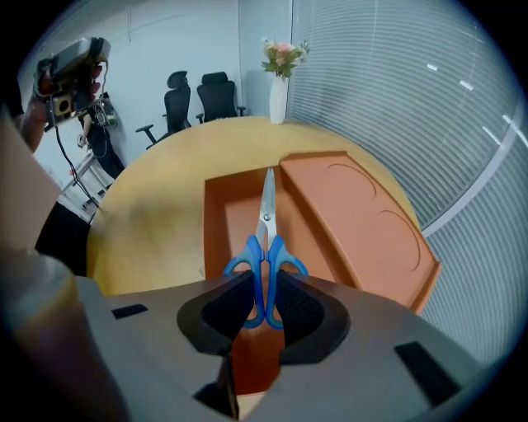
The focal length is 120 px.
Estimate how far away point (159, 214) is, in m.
0.20
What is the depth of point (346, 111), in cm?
43.8
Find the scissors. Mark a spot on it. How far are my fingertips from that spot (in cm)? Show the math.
Where the fingertips would meet: at (256, 267), depth: about 10.7 cm
Scissors: at (253, 254), depth: about 10.3 cm
Forward = object depth - fingertip depth = 10.3 - 10.7 = -0.4 cm
Right of the fingertips: about -0.2 cm
Down from the fingertips: about -1.4 cm
Distance = sqrt(forward^2 + right^2 + down^2) = sqrt((-0.4)^2 + (-0.2)^2 + (-1.4)^2) = 1.5 cm
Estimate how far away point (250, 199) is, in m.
0.23
